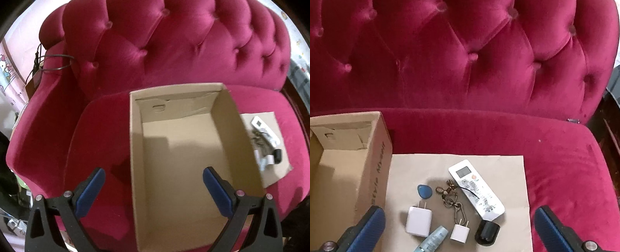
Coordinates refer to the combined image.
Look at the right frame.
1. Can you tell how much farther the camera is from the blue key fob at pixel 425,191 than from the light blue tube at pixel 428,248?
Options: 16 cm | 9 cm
9 cm
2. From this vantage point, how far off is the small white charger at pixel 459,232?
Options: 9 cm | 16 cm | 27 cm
27 cm
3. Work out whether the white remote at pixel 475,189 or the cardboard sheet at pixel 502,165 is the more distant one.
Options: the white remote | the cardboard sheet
the cardboard sheet
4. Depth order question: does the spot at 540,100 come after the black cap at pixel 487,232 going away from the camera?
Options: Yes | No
Yes
